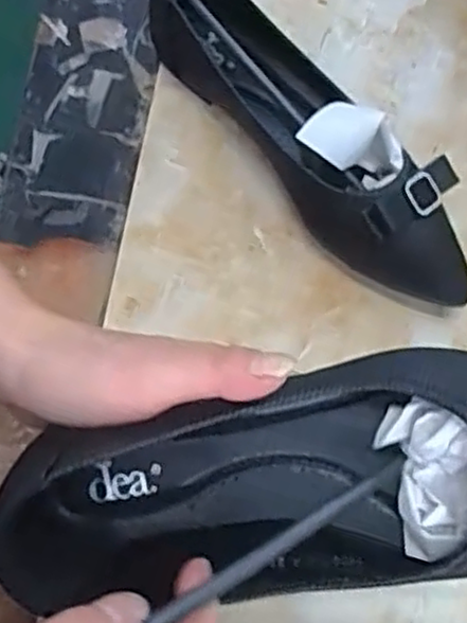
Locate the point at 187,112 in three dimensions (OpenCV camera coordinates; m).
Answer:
(-0.028, -0.125, 0.469)

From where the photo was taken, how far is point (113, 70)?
1.608ft

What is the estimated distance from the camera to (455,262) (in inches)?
16.77

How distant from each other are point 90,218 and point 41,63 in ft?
0.39

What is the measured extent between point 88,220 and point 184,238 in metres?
0.06

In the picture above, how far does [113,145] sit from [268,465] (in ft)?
0.82

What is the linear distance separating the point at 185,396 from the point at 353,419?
0.07 m

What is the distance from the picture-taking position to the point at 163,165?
1.507 ft

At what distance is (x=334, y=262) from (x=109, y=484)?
19.2 centimetres

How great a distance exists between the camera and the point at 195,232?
444 millimetres

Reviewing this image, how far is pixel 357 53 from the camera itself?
19.43 inches

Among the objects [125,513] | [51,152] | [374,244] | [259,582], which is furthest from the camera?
[51,152]

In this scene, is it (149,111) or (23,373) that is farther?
(149,111)

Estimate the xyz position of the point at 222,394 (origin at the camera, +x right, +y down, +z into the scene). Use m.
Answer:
(-0.003, 0.029, 0.269)

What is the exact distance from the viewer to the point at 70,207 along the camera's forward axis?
0.46m

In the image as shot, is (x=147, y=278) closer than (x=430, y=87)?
Yes

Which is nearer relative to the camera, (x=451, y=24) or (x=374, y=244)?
(x=374, y=244)

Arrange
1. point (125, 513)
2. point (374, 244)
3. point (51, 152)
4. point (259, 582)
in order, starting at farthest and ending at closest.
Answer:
point (51, 152)
point (374, 244)
point (125, 513)
point (259, 582)

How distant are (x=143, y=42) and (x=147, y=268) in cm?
16.6

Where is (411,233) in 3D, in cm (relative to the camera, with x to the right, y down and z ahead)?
(10.1, -4.5, 42.1)

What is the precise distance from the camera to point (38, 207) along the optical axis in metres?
0.46

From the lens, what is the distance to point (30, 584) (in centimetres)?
27.5

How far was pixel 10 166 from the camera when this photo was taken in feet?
1.52
